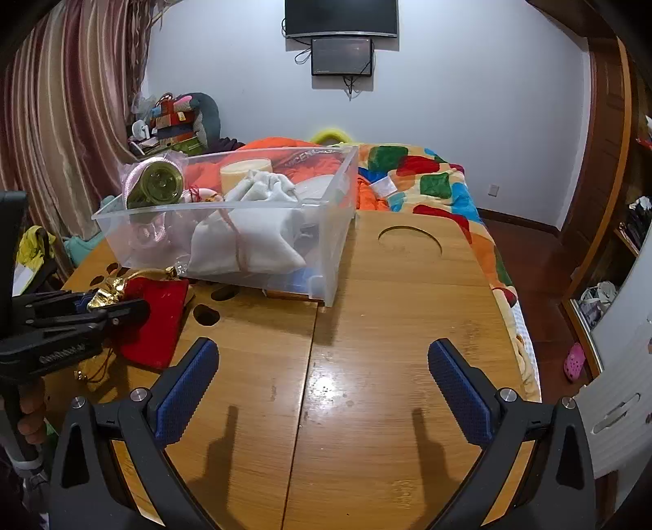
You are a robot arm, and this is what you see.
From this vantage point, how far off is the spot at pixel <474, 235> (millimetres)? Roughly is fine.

about 521 millimeters

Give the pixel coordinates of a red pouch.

<157, 318>

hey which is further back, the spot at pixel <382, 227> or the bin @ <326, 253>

the spot at pixel <382, 227>

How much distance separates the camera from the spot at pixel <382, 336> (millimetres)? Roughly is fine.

about 169 millimeters

